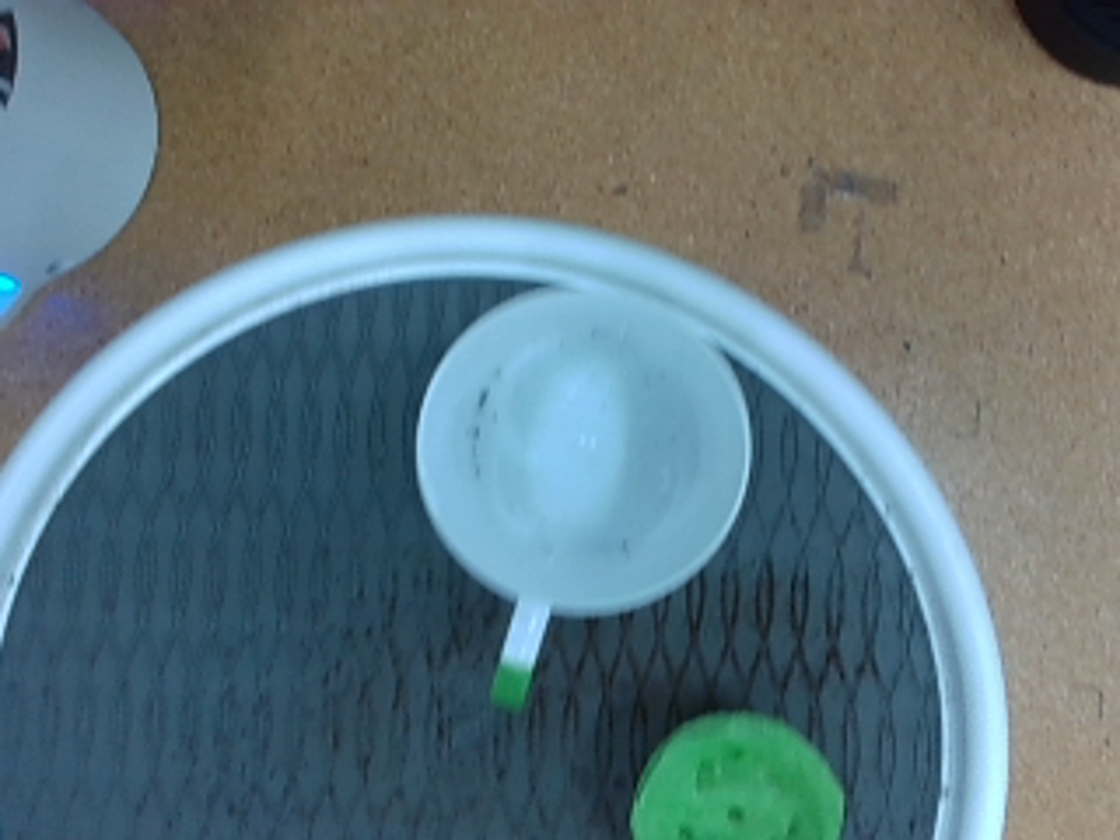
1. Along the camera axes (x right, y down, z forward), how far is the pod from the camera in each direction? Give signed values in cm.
(4.2, 9.2, 27.4)
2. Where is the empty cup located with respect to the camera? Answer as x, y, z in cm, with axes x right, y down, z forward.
(0.2, 0.9, 30.1)
